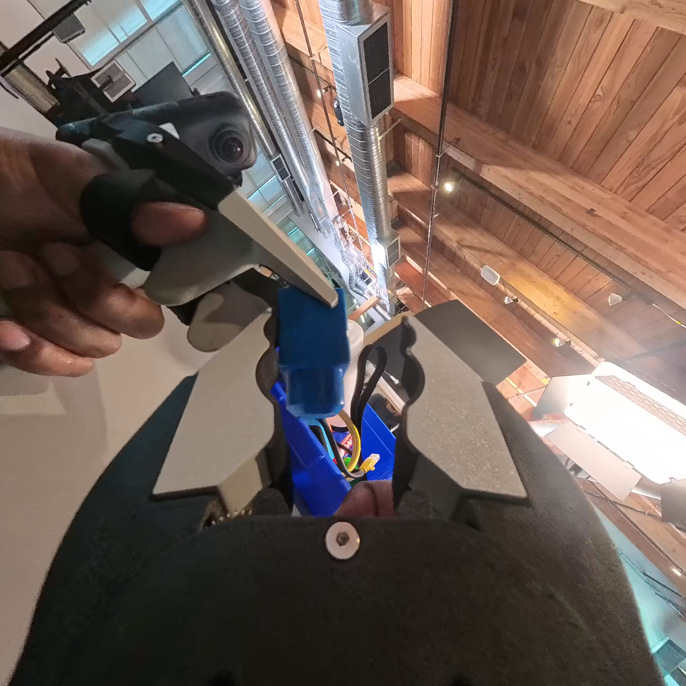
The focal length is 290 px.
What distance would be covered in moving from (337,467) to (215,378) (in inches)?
9.35

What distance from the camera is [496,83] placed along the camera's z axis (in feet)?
7.952

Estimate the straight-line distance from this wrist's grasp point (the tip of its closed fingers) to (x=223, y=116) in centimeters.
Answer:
15.3

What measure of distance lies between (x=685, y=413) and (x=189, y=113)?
0.733 meters

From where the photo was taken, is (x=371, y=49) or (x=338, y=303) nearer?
(x=338, y=303)

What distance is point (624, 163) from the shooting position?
82.09 inches

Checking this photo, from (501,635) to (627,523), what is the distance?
7563 mm

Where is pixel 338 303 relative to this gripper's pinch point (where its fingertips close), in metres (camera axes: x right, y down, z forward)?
(0.000, -0.002, -0.018)

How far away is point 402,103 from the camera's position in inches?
118.75

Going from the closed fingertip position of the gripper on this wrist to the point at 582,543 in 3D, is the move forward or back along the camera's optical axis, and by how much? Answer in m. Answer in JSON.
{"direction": "back", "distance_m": 0.098}

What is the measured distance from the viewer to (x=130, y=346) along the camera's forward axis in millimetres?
240

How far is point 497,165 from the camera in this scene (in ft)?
8.407

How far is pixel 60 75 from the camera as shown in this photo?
2929 mm

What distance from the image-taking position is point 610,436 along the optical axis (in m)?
0.628

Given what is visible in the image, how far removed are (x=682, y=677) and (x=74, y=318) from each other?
25.683ft

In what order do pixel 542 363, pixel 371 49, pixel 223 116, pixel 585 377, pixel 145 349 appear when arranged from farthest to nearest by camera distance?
pixel 542 363, pixel 371 49, pixel 585 377, pixel 145 349, pixel 223 116

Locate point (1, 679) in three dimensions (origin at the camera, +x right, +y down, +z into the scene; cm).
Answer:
(-9.7, 9.6, 8.2)

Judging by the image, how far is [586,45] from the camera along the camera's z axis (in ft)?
5.998

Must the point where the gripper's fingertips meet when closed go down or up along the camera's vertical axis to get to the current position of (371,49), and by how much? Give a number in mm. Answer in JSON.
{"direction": "up", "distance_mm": 2272}

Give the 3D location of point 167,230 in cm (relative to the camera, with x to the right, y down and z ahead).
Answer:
(-7.2, -4.6, 11.9)

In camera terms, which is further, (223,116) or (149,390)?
(149,390)

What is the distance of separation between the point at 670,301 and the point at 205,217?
12.258ft

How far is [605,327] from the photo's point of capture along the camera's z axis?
3111 mm

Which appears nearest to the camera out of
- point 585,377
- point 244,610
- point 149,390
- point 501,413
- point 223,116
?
point 244,610

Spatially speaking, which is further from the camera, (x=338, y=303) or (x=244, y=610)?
(x=338, y=303)

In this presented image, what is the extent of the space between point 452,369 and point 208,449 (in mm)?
76

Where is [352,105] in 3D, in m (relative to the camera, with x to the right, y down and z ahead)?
(0.089, -2.247, 2.720)
